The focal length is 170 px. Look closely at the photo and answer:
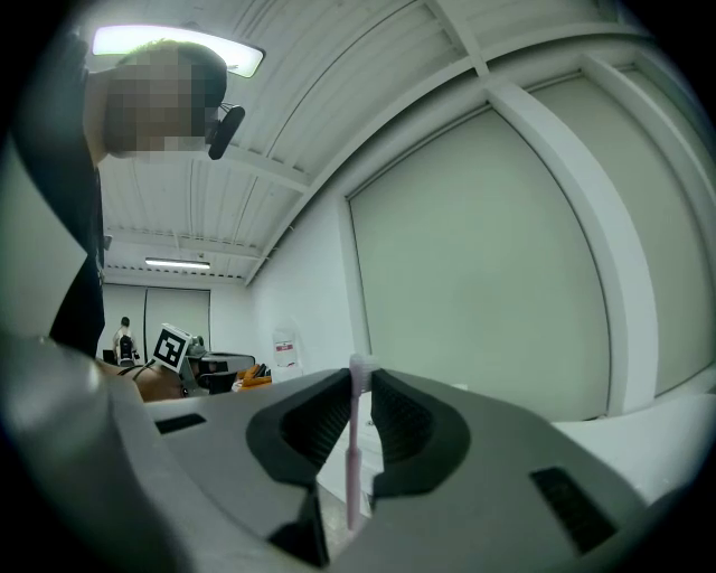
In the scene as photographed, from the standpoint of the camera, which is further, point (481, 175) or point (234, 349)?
point (234, 349)

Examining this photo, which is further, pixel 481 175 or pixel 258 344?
pixel 258 344

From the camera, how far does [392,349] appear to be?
121.0 cm

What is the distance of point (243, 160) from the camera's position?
1.128 m

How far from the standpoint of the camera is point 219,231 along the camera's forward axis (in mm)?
2160

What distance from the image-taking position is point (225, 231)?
7.204ft

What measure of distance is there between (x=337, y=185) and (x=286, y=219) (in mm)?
877

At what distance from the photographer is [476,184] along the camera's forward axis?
2.789ft

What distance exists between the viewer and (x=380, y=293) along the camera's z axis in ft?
4.367

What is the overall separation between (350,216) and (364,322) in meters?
1.063

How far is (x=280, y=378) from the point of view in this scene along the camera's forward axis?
1.697 metres

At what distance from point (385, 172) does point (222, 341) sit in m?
4.831

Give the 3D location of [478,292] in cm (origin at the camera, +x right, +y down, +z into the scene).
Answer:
(66.7, 3.7, 83.8)

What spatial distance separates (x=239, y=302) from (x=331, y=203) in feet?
12.866

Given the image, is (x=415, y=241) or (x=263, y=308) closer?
(x=415, y=241)

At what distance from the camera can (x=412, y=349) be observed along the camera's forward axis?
3.597ft

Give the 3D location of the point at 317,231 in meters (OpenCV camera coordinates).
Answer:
(-0.466, -0.605, 1.777)

